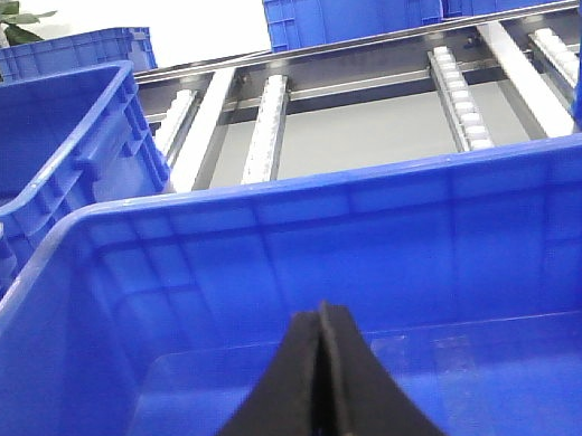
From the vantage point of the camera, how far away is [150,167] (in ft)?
2.33

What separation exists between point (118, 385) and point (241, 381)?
3.78 inches

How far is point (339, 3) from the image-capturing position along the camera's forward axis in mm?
1331

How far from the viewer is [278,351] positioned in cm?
9.3

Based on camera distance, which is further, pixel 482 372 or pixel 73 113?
pixel 73 113

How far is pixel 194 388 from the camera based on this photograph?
0.47 meters

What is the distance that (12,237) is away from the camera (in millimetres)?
440

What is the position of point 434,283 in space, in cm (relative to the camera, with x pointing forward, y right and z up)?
(43.2, 11.3, -5.1)

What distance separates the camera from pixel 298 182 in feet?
1.27

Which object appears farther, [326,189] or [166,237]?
[166,237]

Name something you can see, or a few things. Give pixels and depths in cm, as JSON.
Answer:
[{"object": "bare blue crate floor", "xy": [537, 391], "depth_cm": 39.8}]

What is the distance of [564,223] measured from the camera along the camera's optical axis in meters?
0.39

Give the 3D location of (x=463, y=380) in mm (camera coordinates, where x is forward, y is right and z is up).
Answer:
(418, 131, -123)

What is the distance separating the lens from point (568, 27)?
94.6 cm

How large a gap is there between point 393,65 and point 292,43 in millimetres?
438

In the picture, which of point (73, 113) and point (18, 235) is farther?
point (73, 113)

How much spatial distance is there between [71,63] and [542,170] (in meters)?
1.74

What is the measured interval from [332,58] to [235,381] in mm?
710
